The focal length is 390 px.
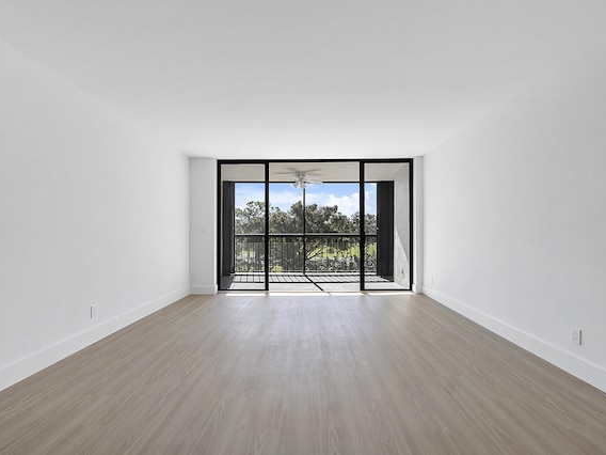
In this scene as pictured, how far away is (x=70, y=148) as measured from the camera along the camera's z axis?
11.3 feet

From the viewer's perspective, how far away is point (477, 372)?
2945 mm

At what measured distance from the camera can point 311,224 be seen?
8.40 metres

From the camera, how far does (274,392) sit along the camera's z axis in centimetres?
256

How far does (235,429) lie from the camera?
82.2 inches

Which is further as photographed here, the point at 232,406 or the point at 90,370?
the point at 90,370

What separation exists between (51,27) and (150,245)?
3.08 meters

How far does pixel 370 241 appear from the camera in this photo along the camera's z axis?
7231mm

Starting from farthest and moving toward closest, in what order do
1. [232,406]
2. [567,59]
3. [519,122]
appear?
[519,122] > [567,59] > [232,406]

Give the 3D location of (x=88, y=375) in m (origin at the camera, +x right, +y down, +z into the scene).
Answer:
(-1.61, 1.10, 2.89)

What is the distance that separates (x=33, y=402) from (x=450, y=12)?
11.5 feet

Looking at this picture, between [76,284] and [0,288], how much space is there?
855mm

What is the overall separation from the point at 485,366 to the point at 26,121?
13.1 ft

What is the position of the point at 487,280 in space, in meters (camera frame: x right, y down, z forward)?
(2.04, 0.58, 4.28)

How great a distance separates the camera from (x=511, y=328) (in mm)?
3737

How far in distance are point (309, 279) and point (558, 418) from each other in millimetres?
6311

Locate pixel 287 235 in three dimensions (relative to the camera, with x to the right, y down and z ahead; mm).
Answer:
(-335, 173, 8376)

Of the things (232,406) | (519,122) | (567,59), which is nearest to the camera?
(232,406)

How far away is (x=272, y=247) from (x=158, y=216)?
3.38 m

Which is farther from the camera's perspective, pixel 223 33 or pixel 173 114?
pixel 173 114

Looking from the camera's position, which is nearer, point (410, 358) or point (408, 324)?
point (410, 358)

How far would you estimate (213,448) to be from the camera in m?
1.91

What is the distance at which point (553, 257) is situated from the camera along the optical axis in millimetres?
3141
